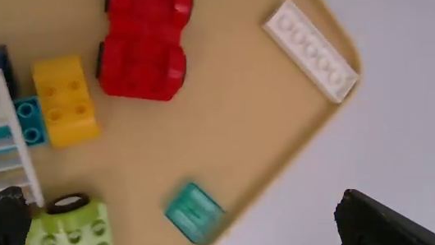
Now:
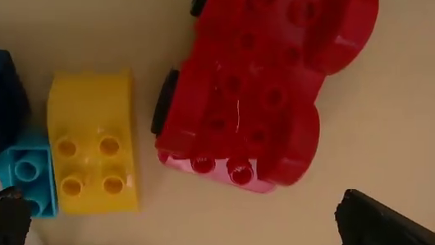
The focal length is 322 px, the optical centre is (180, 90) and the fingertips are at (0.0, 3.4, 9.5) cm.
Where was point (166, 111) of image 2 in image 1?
[100, 63]
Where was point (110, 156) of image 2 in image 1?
[76, 90]
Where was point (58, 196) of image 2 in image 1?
[46, 126]
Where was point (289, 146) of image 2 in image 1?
[170, 63]
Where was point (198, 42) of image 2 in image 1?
[110, 23]
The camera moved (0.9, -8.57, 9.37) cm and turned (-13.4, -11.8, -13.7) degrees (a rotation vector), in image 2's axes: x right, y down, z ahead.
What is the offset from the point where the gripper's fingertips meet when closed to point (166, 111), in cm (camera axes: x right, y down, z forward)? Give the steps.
In image 1: (100, 63)
Lens distortion: small
With the camera's turn undone = (100, 63) rotated by (13.4, 11.8, 13.7) degrees = (183, -25)
Disparity in y = -25 - 111 = -136 px
Pixels from centre = -25 - 90 = -115 px
Depth = (focal length * move down - pixels from centre * move ahead) / disparity = (322 * (-8.57) - (-115) * 9.37) / (-136) = (-2759.54 - (-1077.55)) / (-136) = -1681.99 / (-136) = 12.4 cm
Right of the camera = (x - centre x) * depth / focal length = (166 - 180) * 12.4 / 322 = -0.5 cm
Down from the camera = (y - centre y) * depth / focal length = (111 - 90) * 12.4 / 322 = 0.8 cm
From the fingertips = (right, down, depth) - fingertips = (-0.5, 0.8, 12.4) - (0.0, 3.4, 9.5) = (-0.5, -2.6, 2.9) cm
Would closing now pinch that exact spot? no
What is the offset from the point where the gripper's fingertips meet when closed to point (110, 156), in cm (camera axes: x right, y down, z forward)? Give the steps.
In image 1: (76, 90)
Lens distortion: small
With the camera's turn undone = (76, 90) rotated by (13.4, 11.8, 13.7) degrees = (155, -2)
Disparity in y = -2 - 156 = -158 px
Pixels from centre = -2 - 90 = -92 px
Depth = (focal length * move down - pixels from centre * move ahead) / disparity = (322 * (-8.57) - (-92) * 9.37) / (-158) = (-2759.54 - (-862.04)) / (-158) = -1897.5 / (-158) = 12.0 cm
Right of the camera = (x - centre x) * depth / focal length = (110 - 180) * 12.0 / 322 = -2.6 cm
Down from the camera = (y - centre y) * depth / focal length = (156 - 90) * 12.0 / 322 = 2.5 cm
From the fingertips = (right, down, depth) - fingertips = (-2.6, 2.5, 12.0) - (0.0, 3.4, 9.5) = (-2.6, -0.9, 2.5) cm
Would closing now pinch that exact spot? no
